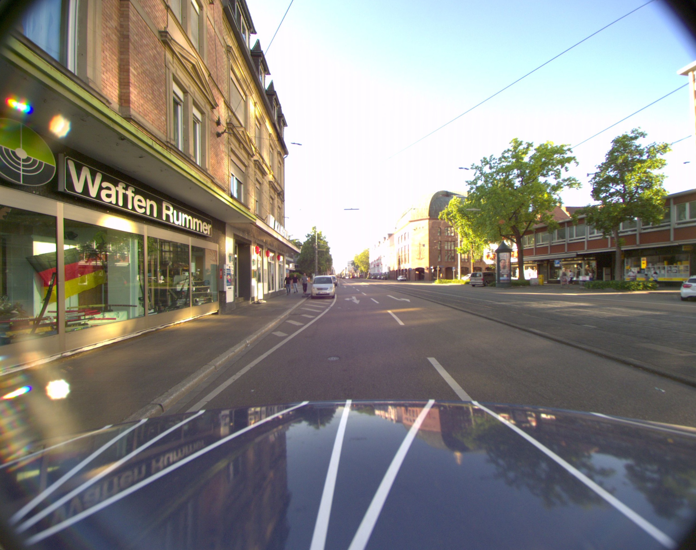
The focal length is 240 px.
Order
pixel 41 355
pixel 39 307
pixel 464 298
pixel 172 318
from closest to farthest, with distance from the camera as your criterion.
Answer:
pixel 41 355
pixel 39 307
pixel 172 318
pixel 464 298

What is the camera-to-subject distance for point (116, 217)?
497 cm

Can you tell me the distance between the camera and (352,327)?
7812 millimetres

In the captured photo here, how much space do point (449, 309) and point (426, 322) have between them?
10.2ft

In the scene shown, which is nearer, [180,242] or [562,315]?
[180,242]

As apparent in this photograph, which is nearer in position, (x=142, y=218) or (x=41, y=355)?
(x=41, y=355)

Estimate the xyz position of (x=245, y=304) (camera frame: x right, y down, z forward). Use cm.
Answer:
(-524, 134, 1232)

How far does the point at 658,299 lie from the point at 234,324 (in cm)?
2419

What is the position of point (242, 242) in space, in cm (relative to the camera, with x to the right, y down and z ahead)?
(-519, -174, 1192)

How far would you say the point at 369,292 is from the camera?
74.0 ft

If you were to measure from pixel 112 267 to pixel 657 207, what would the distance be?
107 ft

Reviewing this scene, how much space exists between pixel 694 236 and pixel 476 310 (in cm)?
2468

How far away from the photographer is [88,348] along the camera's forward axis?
4444 mm

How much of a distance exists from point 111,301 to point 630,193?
34.2 meters

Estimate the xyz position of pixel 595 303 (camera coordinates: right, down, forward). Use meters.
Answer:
(13.11, 1.38, 12.99)

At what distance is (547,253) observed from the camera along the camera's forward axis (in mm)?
32550

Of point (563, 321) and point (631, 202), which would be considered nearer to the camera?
point (563, 321)

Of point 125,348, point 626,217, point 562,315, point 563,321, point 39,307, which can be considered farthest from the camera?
point 626,217

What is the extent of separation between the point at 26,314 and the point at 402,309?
10829mm

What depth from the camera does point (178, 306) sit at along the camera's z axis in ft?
26.2

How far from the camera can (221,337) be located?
6.64 meters

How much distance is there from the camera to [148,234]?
230 inches

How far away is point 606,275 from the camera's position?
2993 cm
